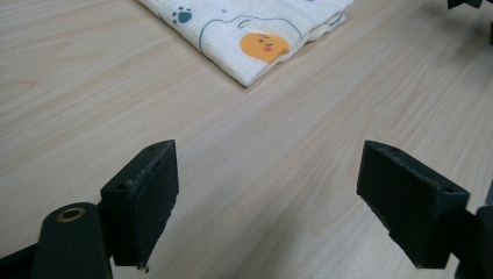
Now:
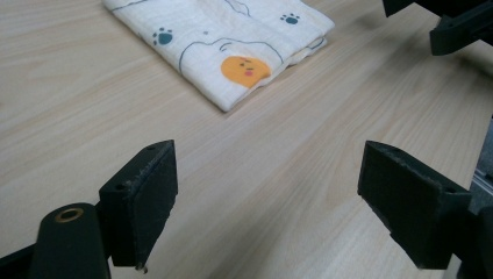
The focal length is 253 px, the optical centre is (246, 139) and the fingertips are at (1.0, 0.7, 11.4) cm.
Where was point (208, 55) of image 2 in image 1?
[226, 32]
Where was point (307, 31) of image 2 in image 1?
[325, 7]
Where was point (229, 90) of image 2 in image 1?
[249, 65]
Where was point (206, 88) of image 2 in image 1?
[226, 64]
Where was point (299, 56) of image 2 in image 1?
[317, 32]
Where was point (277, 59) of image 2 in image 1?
[296, 35]
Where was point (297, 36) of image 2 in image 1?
[315, 12]
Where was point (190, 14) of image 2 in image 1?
out of view
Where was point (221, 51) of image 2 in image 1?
[240, 28]
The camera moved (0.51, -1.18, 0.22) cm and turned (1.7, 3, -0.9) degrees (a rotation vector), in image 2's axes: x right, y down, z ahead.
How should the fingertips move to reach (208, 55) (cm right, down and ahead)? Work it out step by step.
In image 1: (226, 32)
Lens distortion: small
Without the rotation = (226, 32) rotated by (-1.7, -3, 0.9) degrees = (215, 40)
Parallax in y = 40 − 55 = -15 px
Pixels from centre = 40 − 139 = -99 px
Depth = (focal length × move down − pixels from centre × move ahead) ÷ parallax = (253 × (-1.18) − (-99) × 0.22) ÷ (-15) = (-298.54 − (-21.78)) ÷ (-15) = -276.76 ÷ (-15) = 18.5 cm
Right of the camera = (x − centre x) × depth ÷ focal length = (208 − 246) × 18.5 ÷ 253 = -2.8 cm
Down from the camera = (y − centre y) × depth ÷ focal length = (55 − 139) × 18.5 ÷ 253 = -6.1 cm
From the fingertips = (right, down, depth) − fingertips = (-2.8, -6.1, 18.5) − (1.0, 0.7, 11.4) = (-3.8, -6.8, 7.1) cm
Between the fingers? no
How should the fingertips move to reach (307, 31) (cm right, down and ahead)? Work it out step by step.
In image 1: (325, 7)
Lens distortion: small
Without the rotation = (325, 7) rotated by (-1.7, -3, 0.9) degrees = (312, 19)
Parallax in y = 19 − 31 = -12 px
Pixels from centre = 19 − 139 = -120 px
Depth = (focal length × move down − pixels from centre × move ahead) ÷ parallax = (253 × (-1.18) − (-120) × 0.22) ÷ (-12) = (-298.54 − (-26.4)) ÷ (-12) = -272.14 ÷ (-12) = 22.7 cm
Right of the camera = (x − centre x) × depth ÷ focal length = (307 − 246) × 22.7 ÷ 253 = 5.5 cm
Down from the camera = (y − centre y) × depth ÷ focal length = (31 − 139) × 22.7 ÷ 253 = -9.7 cm
From the fingertips = (right, down, depth) − fingertips = (5.5, -9.7, 22.7) − (1.0, 0.7, 11.4) = (4.5, -10.4, 11.3) cm
Between the fingers? no
